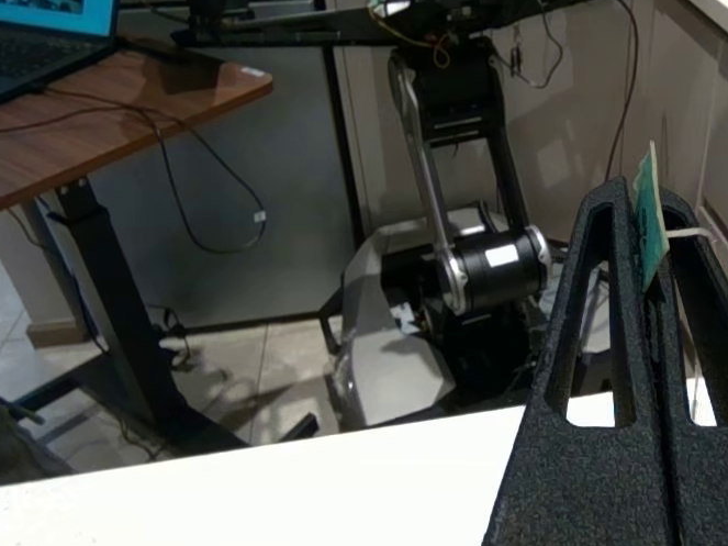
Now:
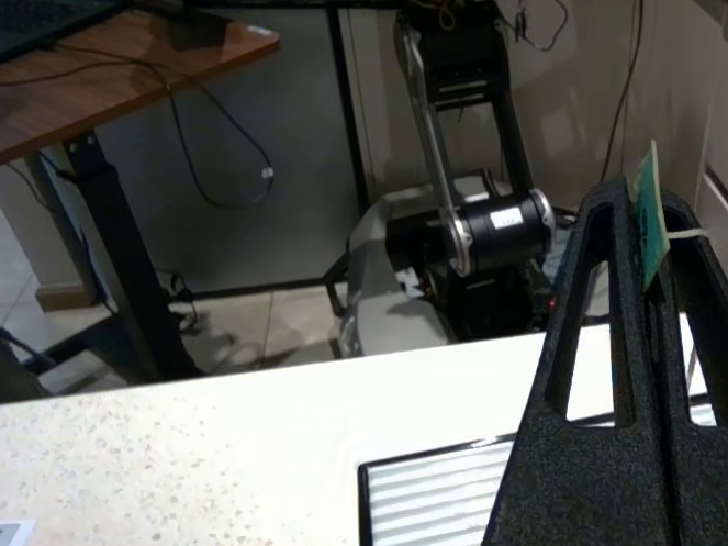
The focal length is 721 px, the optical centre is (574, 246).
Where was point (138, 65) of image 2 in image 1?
[129, 110]
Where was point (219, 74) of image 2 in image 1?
[210, 117]
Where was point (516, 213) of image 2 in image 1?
[512, 251]
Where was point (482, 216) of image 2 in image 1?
[477, 254]
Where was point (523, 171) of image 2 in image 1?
[518, 206]
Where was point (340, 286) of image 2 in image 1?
[335, 320]
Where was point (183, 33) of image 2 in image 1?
[175, 75]
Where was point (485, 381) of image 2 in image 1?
[478, 458]
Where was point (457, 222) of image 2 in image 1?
[452, 260]
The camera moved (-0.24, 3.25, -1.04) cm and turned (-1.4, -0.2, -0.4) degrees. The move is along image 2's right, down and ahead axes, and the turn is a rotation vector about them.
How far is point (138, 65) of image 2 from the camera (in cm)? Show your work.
In image 1: (129, 110)
Lens distortion: small
Without the rotation = (129, 110) rotated by (1.4, 0.2, 0.4) degrees = (131, 89)
Disparity in y = 89 − 65 = 24 px
Pixels from centre = 89 − 246 = -157 px
Depth = (focal length × move down − pixels from centre × move ahead) / disparity = (721 × 3.25 − (-157) × (-1.04)) / 24 = (2343.25 − 163.28) / 24 = 2179.97 / 24 = 90.8 cm
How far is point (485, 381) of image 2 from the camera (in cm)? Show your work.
In image 1: (478, 458)
Lens distortion: small
Without the rotation = (478, 458) rotated by (1.4, 0.2, 0.4) degrees = (480, 438)
Disparity in y = 438 − 381 = 57 px
Pixels from centre = 438 − 246 = 192 px
Depth = (focal length × move down − pixels from centre × move ahead) / disparity = (721 × 3.25 − 192 × (-1.04)) / 57 = (2343.25 − (-199.68)) / 57 = 2542.93 / 57 = 44.6 cm
